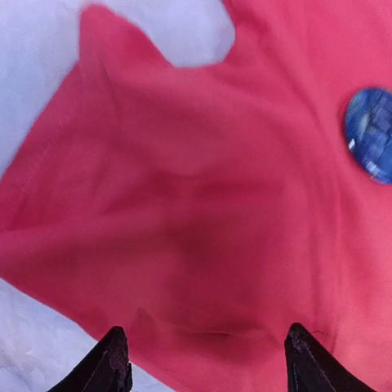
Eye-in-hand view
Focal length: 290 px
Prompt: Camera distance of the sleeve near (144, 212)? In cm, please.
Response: 11.7 centimeters

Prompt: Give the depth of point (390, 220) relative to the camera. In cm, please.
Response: 10.7 centimeters

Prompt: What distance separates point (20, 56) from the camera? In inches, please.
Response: 4.7 inches

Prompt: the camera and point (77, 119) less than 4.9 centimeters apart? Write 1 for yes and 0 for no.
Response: 0

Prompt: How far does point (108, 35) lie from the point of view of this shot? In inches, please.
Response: 4.5 inches

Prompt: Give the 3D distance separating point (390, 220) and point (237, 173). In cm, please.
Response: 7.1 centimeters

